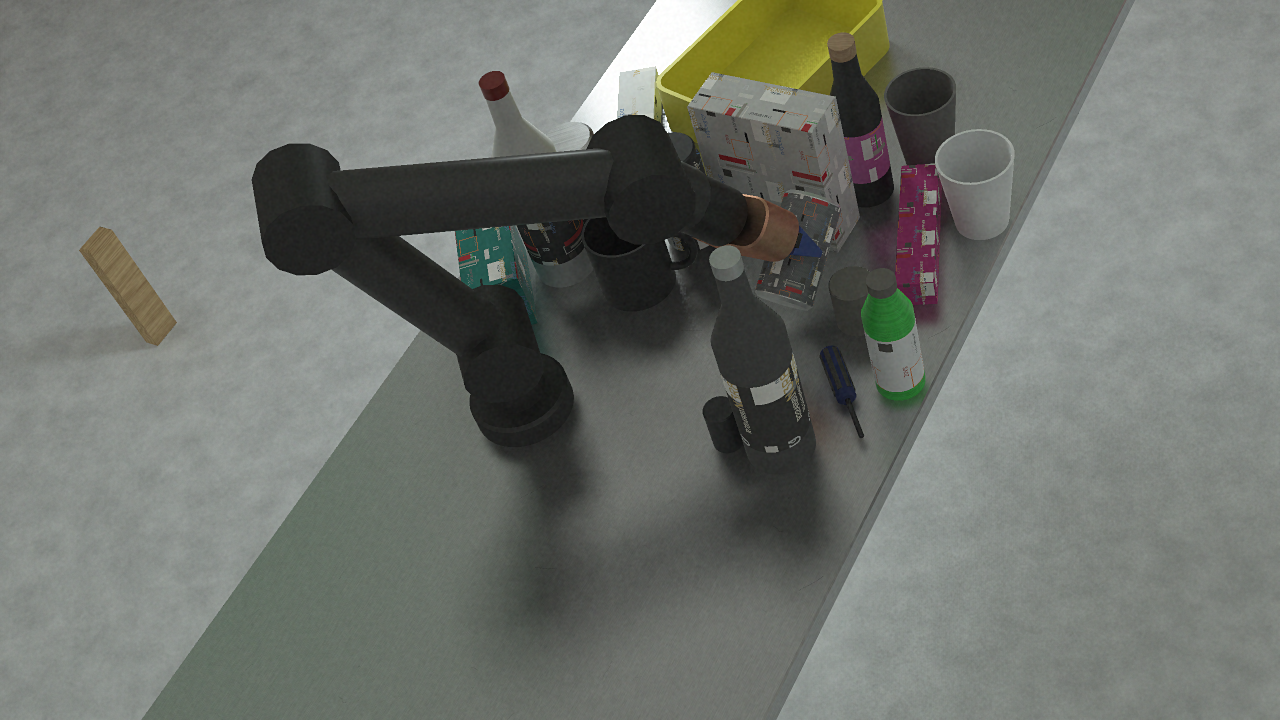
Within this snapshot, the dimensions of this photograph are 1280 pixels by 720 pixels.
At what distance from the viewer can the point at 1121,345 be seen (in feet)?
9.23

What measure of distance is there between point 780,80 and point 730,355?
646mm

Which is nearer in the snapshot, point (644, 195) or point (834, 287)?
point (644, 195)

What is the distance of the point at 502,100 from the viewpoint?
1.79 meters

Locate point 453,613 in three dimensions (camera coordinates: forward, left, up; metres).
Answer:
(1.720, 0.196, -0.267)

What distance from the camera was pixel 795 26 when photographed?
7.170 ft

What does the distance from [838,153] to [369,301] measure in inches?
66.48

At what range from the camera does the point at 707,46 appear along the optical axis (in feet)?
6.95

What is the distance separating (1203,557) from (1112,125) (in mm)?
980

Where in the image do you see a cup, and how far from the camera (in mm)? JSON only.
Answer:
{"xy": [919, 101], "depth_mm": 1949}

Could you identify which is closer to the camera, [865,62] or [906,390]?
[906,390]

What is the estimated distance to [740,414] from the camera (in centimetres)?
167.0

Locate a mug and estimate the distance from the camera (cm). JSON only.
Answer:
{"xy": [632, 270], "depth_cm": 187.9}

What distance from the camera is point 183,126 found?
152.39 inches

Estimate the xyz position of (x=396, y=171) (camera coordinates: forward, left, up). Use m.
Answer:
(1.578, 0.235, 0.182)

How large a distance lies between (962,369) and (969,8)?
0.89 metres

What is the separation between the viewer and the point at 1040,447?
2.72 metres

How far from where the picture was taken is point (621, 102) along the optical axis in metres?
2.12

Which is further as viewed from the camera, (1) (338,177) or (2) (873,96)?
(2) (873,96)
